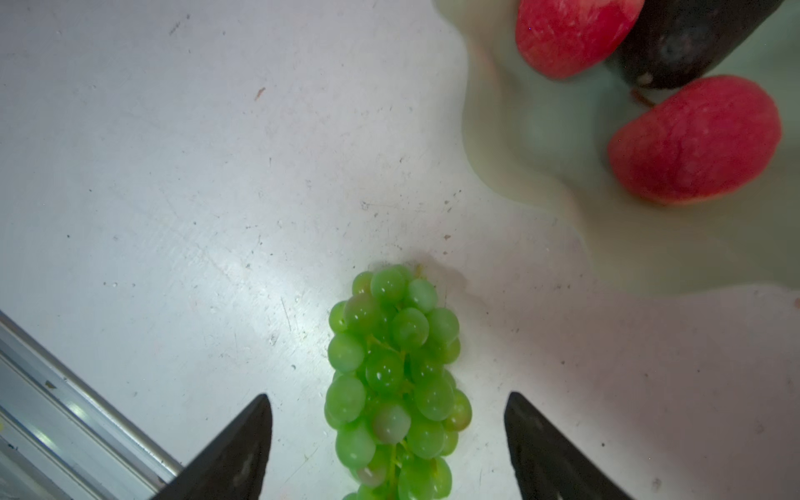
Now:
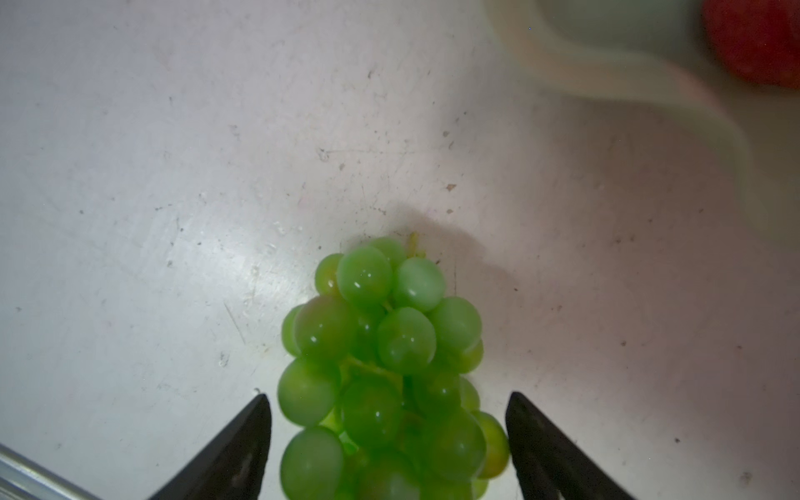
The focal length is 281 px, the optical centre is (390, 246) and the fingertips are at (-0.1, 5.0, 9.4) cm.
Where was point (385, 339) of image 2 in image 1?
[397, 326]
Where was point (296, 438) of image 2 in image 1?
[339, 380]
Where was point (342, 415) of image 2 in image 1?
[366, 371]
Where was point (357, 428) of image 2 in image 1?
[374, 380]
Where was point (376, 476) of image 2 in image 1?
[384, 409]
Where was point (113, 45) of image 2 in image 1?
[240, 122]
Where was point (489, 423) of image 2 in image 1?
[460, 394]
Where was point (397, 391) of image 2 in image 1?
[401, 361]
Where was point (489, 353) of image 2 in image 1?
[465, 356]
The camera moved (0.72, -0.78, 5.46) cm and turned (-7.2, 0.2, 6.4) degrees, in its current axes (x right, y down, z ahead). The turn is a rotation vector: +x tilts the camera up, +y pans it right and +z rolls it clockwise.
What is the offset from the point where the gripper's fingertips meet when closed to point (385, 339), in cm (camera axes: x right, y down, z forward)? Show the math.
Match in image 1: (397, 326)
Lens distortion: small
Corrected for the turn = (397, 326) rotated by (7.2, -0.2, -6.4) degrees = (403, 288)
Disparity in y = 288 - 339 = -51 px
Pixels from centre = 288 - 246 = 42 px
Depth = (focal length · move down - pixels from centre · move ahead) / disparity = (281 · (-0.78) - 42 · 5.46) / (-51) = (-219.18 - 229.32) / (-51) = -448.5 / (-51) = 8.8 cm
Right of the camera ≈ -0.1 cm
Down from the camera ≈ 2.7 cm
Offset = (right, down, depth) - fingertips = (-0.1, 2.7, 8.8) - (-0.1, 5.0, 9.4) = (0.0, -2.3, -0.6) cm
Is that point where the fingertips would close? no
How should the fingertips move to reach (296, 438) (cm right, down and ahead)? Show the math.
Match in image 1: (339, 380)
Lens distortion: small
Corrected for the turn = (339, 380) rotated by (7.2, -0.2, -6.4) degrees = (353, 344)
Disparity in y = 344 - 438 = -94 px
Pixels from centre = 344 - 246 = 98 px
Depth = (focal length · move down - pixels from centre · move ahead) / disparity = (281 · (-0.78) - 98 · 5.46) / (-94) = (-219.18 - 535.08) / (-94) = -754.26 / (-94) = 8.0 cm
Right of the camera ≈ -2.7 cm
Down from the camera ≈ 5.1 cm
Offset = (right, down, depth) - fingertips = (-2.7, 5.1, 8.0) - (-0.1, 5.0, 9.4) = (-2.6, 0.1, -1.4) cm
Is that point where the fingertips would close? maybe
